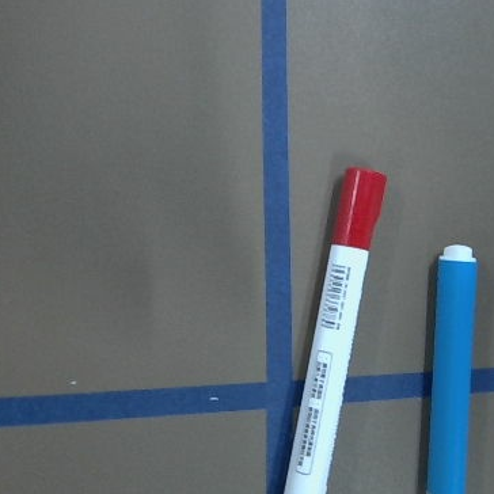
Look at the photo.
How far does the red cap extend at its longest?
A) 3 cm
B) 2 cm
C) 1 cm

A

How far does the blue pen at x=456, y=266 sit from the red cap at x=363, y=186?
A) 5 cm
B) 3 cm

A

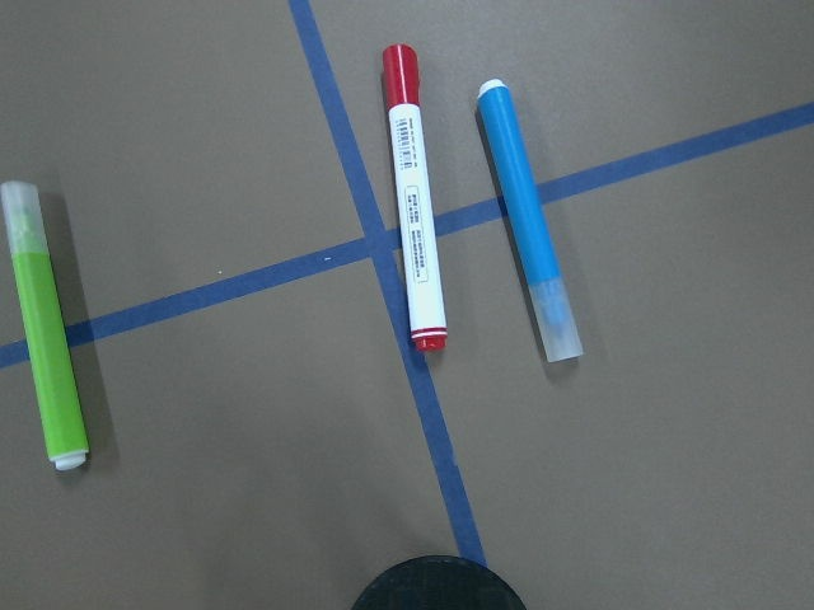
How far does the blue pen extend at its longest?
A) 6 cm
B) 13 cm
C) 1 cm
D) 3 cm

B

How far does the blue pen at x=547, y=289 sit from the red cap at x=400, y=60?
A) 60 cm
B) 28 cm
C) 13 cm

C

